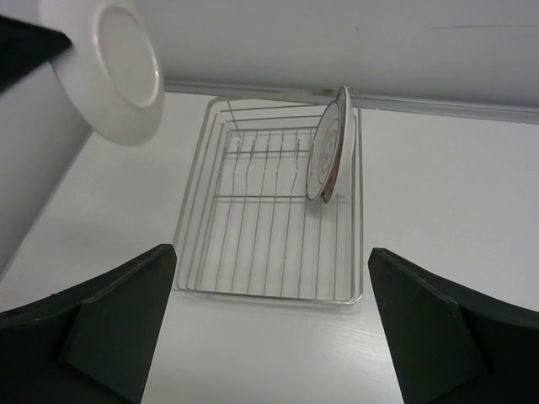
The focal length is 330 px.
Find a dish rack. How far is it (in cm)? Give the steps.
Location: (251, 239)
Edges: (184, 197), (361, 197)
Apparent size = 361 - 184 = 177 px
True size ~ 37.1 cm
Depth = focal length * true size / apparent size = 330 * 37.1 / 177 = 69.2 cm
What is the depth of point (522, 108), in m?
0.672
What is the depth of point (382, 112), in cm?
72.1
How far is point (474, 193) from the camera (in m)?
0.599
